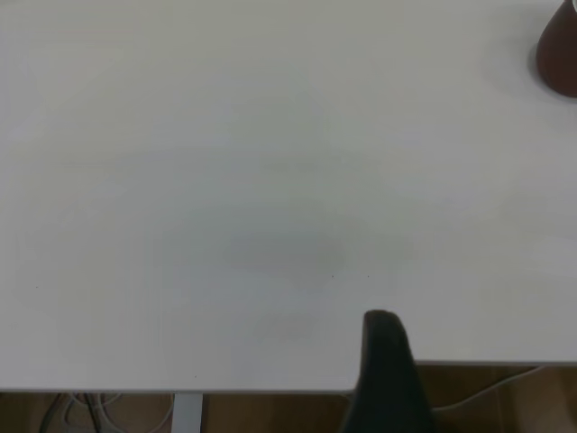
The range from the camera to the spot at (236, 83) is 576 millimetres.
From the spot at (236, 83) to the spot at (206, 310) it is 245 millimetres.
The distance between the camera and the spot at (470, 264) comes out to 492 millimetres.
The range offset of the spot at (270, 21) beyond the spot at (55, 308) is 141 millimetres.
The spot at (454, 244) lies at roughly 500 millimetres from the camera.
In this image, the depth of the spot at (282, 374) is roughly 450 millimetres.
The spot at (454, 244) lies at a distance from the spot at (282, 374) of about 193 millimetres.
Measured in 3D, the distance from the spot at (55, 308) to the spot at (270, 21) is 372 millimetres.
